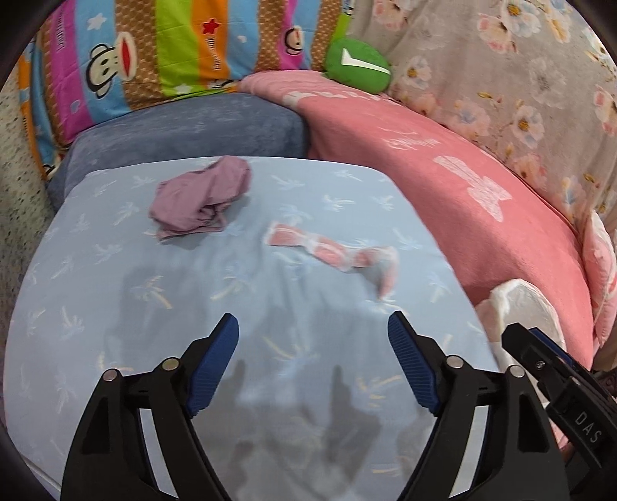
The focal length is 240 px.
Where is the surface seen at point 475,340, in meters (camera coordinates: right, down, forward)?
(0.206, 0.113, 0.236)

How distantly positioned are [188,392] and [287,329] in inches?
6.10

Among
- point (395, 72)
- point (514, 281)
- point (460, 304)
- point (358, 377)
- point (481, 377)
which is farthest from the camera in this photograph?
point (395, 72)

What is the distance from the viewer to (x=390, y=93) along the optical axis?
39.13 inches

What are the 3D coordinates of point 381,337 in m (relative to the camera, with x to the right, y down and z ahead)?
(0.069, 0.086, 0.224)

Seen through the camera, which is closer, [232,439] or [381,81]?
[232,439]

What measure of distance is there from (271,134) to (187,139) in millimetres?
242

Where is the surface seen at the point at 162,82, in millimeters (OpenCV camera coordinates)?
(-515, -578, 528)

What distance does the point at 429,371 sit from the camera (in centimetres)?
6.9

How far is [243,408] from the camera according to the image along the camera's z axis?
0.156 meters

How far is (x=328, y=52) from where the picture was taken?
0.866 metres

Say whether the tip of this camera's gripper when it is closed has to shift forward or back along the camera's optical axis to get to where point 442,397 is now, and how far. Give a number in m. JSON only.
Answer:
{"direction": "back", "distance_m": 0.072}

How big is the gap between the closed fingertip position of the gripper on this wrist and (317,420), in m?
0.108

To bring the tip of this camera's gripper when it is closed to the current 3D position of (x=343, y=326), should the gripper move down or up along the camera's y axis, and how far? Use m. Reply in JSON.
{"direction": "down", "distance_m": 0.039}

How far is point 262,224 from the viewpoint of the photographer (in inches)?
11.53

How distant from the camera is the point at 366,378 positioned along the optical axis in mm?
192

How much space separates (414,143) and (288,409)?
2.004ft

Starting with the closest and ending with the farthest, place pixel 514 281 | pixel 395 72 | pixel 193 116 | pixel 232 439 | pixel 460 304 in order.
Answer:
pixel 232 439 → pixel 460 304 → pixel 514 281 → pixel 193 116 → pixel 395 72

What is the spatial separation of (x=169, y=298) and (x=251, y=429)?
146 mm

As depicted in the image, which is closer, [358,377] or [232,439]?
[232,439]

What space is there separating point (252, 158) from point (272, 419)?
398mm

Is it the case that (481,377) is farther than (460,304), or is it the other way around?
(460,304)

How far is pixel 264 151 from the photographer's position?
0.627 meters

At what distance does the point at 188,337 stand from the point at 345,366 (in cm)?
14.6

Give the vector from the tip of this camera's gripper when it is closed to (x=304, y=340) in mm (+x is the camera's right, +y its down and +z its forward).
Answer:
(-8, 47, 78)

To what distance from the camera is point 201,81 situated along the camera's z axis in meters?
0.637

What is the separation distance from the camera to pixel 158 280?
21.2 centimetres
